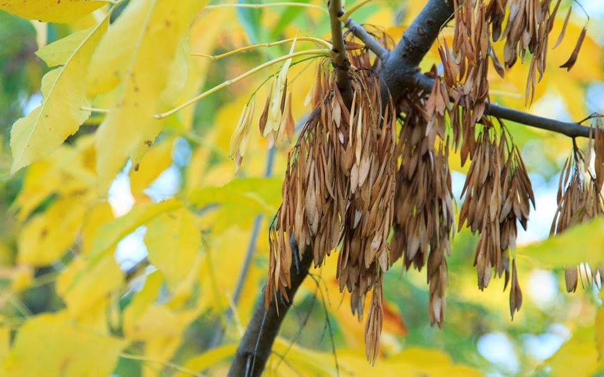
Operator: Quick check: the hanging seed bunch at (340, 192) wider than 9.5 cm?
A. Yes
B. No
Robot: B
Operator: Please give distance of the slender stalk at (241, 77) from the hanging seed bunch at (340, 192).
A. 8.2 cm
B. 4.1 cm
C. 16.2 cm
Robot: A
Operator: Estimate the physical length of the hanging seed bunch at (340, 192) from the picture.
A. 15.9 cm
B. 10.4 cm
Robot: A
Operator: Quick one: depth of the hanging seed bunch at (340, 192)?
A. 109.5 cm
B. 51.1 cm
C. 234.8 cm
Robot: B
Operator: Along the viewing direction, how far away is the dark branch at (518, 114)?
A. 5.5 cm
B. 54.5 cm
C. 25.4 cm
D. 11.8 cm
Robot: B
